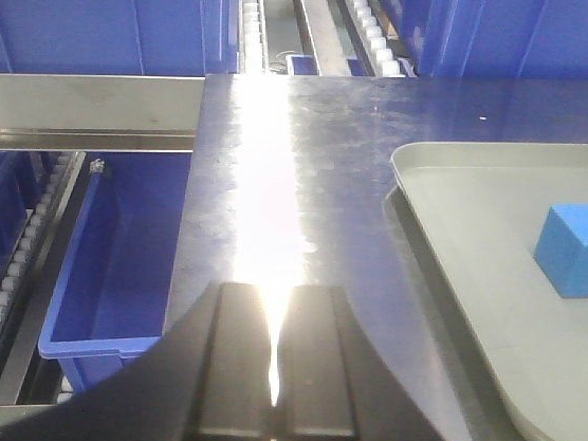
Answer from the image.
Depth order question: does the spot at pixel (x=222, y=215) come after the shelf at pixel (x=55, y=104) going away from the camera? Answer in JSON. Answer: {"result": false}
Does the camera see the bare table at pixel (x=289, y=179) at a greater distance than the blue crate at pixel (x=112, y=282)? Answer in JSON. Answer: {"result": false}
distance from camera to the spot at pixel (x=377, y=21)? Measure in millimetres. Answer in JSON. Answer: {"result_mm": 759}
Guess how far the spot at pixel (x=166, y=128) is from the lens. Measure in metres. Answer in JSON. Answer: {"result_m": 0.588}
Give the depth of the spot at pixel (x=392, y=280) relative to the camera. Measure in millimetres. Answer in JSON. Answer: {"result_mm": 291}
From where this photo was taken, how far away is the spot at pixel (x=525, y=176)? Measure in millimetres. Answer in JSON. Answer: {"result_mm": 386}
